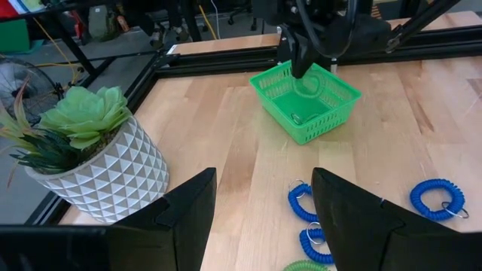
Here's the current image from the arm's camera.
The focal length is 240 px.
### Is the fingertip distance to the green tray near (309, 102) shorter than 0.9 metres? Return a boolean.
True

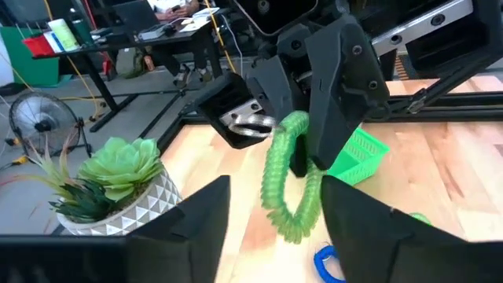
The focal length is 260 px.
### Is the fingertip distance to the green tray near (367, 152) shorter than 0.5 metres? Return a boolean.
True

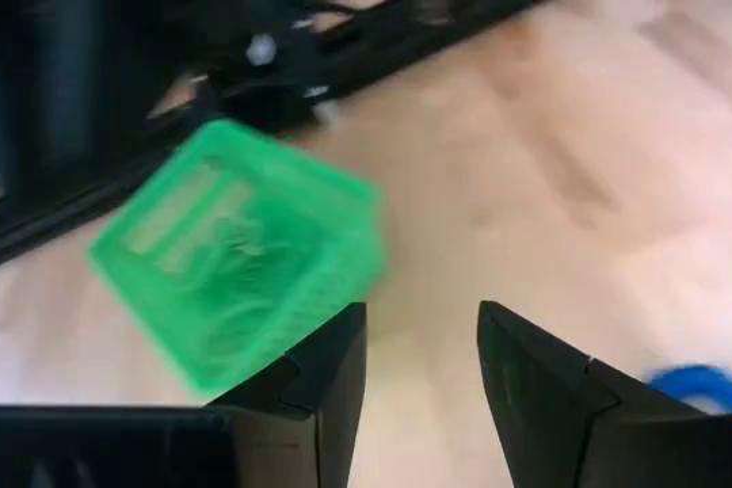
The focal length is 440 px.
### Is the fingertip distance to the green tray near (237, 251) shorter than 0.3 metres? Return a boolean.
True

